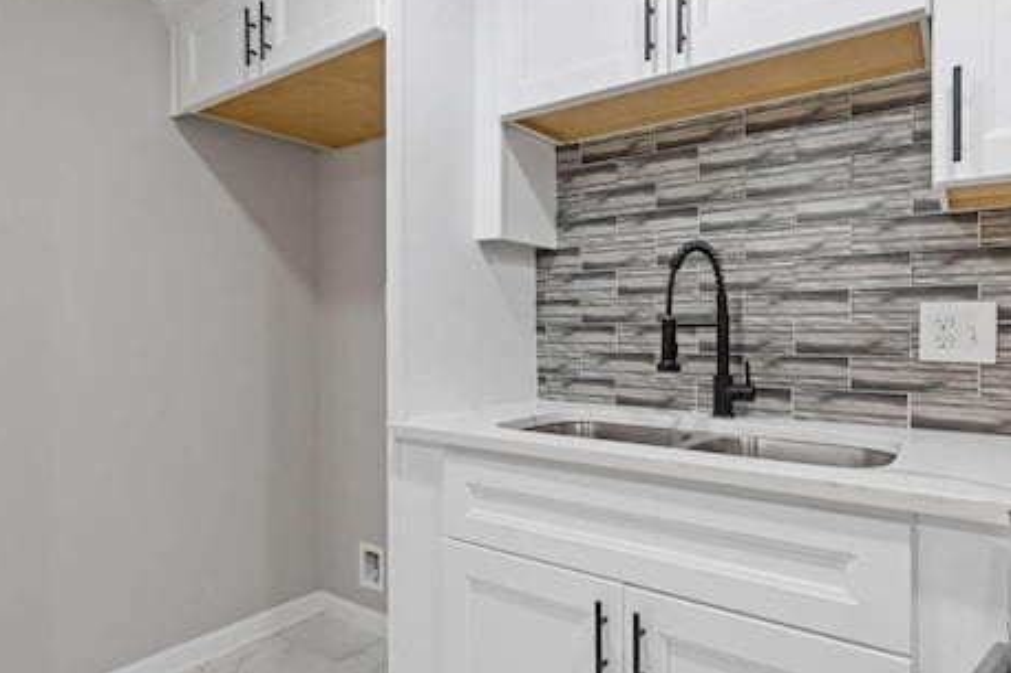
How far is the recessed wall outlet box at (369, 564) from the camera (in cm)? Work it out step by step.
Endpoints: (371, 543), (371, 590)
Real size ~ 17.9 cm
Size in the image = 590 - 543 = 47 px
Focal length ~ 660 px
Distance from the camera = focal length * real size / size in the image = 660 * 17.9 / 47 = 251.4 cm
